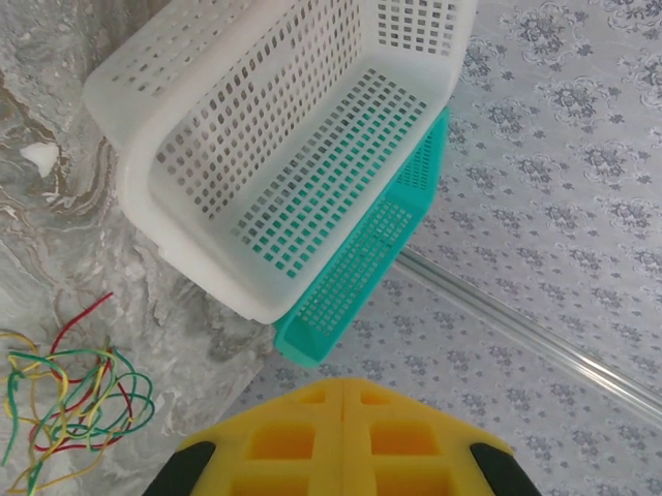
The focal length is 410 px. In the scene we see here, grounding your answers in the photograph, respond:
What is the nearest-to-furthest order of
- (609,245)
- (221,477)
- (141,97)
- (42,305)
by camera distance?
(221,477), (141,97), (42,305), (609,245)

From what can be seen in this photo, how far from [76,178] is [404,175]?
0.497 metres

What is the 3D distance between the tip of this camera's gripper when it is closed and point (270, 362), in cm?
76.7

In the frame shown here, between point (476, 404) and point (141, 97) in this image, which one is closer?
point (141, 97)

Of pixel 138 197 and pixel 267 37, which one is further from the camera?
pixel 267 37

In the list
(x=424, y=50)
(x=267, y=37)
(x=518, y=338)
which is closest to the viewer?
(x=267, y=37)

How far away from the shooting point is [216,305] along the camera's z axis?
490 millimetres

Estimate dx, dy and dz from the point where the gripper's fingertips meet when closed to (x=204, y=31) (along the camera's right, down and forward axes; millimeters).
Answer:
(-75, -157, 132)

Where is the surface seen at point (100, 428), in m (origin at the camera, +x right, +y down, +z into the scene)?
(-0.245, 0.187, 0.418)

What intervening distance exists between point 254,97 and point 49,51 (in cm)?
16.1

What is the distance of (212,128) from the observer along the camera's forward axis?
32.8 centimetres

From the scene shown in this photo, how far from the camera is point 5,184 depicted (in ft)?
0.735

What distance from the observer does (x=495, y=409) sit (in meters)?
0.771

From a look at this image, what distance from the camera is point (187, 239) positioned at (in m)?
0.213

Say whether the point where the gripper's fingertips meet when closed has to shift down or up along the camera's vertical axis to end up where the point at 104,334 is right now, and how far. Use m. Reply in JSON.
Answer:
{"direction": "down", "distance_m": 0.040}

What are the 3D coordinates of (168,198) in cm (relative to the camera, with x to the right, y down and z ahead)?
(-13.6, -4.0, 32.6)

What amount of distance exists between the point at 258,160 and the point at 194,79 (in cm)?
23.5

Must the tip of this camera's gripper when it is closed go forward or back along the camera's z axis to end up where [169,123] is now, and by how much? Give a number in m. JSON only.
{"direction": "forward", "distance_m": 0.070}

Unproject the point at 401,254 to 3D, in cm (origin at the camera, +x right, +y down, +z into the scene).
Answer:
(14.9, 1.4, 91.9)

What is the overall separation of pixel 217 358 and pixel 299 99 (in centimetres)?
36.9

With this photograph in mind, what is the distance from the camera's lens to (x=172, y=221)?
0.646 ft

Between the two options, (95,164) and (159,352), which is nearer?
(95,164)

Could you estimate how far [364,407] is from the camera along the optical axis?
0.247 feet

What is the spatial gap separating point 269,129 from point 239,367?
418mm

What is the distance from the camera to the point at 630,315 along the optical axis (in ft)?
2.124

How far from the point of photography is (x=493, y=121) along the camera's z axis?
1.792ft
